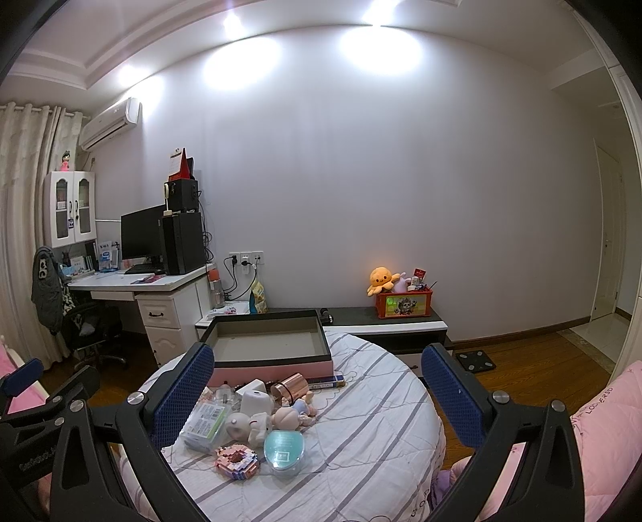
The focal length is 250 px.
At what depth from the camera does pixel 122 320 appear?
190.2 centimetres

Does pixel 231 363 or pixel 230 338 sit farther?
pixel 230 338

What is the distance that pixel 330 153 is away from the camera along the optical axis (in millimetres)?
1433

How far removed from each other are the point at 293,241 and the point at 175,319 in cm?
86.8

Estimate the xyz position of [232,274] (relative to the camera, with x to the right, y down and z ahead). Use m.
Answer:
(-0.578, -0.008, 1.654)

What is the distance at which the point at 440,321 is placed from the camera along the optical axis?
4.287 feet

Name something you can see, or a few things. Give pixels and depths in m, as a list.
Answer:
- orange toy crate (403,302): 1.390 m
- white doll (244,425): 0.287 m
- pink brick model (236,461): 0.247 m
- teal round case (284,447): 0.257 m
- label (205,421): 0.294 m
- low cabinet (393,325): 1.324 m

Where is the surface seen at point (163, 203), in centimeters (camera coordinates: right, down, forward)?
(-117.8, -55.6, 159.2)

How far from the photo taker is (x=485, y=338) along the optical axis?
5.283 feet

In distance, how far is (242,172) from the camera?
150.2cm

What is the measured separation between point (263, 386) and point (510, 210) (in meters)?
1.95

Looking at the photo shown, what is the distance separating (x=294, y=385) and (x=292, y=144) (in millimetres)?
1474

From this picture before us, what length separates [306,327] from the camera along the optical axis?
2.147 feet

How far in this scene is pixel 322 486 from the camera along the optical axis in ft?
0.72

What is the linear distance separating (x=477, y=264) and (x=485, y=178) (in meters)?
0.62

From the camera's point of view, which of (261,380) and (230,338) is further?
(230,338)

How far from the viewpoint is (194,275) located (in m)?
1.39

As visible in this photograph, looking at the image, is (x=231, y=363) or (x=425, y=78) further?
(x=425, y=78)
